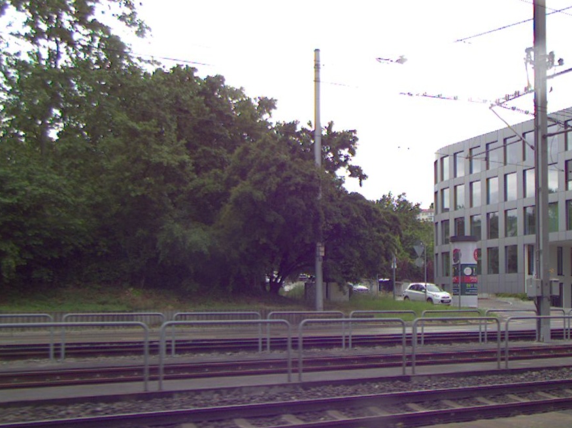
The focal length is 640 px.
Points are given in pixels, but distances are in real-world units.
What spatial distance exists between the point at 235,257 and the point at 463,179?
1864 inches

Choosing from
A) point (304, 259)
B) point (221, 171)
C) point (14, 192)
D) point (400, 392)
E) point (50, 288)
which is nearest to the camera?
point (400, 392)

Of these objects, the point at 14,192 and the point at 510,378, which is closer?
the point at 510,378

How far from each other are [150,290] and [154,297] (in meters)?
0.61

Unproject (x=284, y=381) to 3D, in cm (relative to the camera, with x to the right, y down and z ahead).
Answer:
(-2, 240, 945)

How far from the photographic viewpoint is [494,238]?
213 ft

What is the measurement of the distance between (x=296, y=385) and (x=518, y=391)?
3.53m

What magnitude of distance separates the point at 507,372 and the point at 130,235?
18659 millimetres

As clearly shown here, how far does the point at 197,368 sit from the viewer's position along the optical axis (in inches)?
412

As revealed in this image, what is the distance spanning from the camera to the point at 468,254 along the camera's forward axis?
35616 mm

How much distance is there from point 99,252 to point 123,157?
3.99m

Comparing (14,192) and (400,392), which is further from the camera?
(14,192)

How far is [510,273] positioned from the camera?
2449 inches

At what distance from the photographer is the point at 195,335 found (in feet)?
57.2

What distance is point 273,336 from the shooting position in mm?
17601

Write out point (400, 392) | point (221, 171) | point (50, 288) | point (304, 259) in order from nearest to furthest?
point (400, 392) → point (50, 288) → point (221, 171) → point (304, 259)

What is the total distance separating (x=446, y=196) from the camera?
235ft

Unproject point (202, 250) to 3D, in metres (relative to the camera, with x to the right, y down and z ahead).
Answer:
(-3.68, 1.58, 28.82)

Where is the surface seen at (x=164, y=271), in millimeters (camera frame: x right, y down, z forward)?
(-5187, 2419, 27887)

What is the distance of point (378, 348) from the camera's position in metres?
14.7

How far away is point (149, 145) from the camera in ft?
87.0

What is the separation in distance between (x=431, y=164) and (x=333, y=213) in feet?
167

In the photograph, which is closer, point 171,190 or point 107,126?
point 107,126
